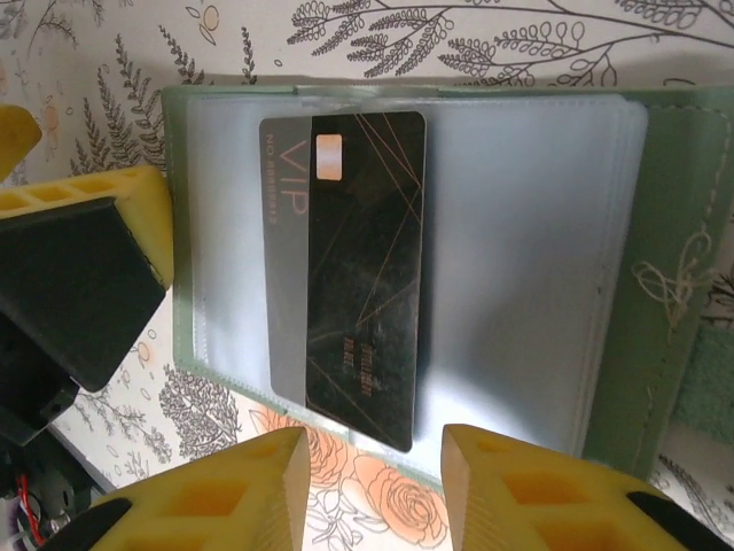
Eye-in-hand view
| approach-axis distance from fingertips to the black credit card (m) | 0.04 |
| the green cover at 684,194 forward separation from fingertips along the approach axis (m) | 0.01 |
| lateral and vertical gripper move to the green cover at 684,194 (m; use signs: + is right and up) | +0.06, +0.05 |
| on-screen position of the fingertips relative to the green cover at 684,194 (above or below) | below |
